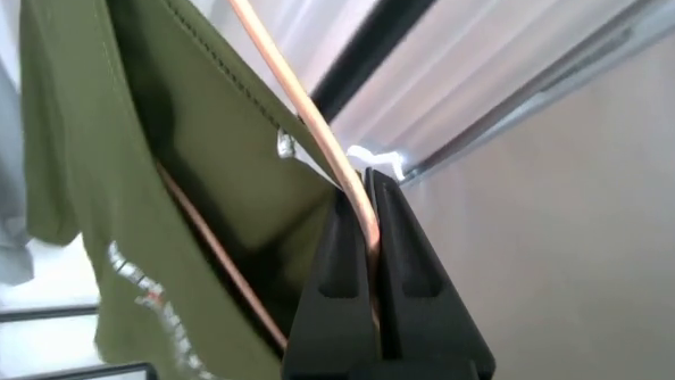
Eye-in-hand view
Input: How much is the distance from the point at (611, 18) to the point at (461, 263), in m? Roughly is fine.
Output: about 0.9 m
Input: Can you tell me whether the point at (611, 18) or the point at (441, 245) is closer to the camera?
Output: the point at (611, 18)
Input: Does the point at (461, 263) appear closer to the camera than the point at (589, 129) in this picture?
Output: no
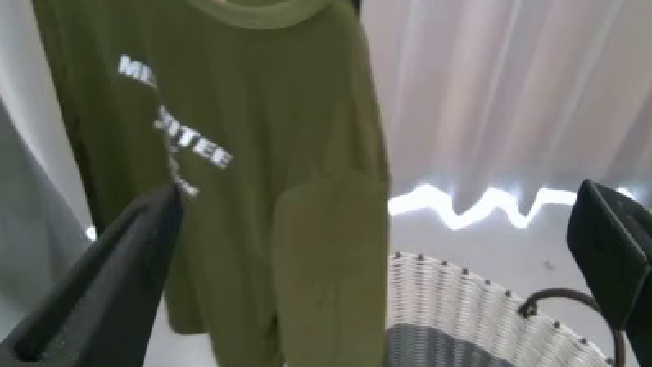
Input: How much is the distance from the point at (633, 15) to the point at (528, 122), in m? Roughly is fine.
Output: about 0.3 m
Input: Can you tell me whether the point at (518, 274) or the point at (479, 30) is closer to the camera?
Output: the point at (479, 30)
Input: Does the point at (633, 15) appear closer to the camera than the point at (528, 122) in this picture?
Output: yes
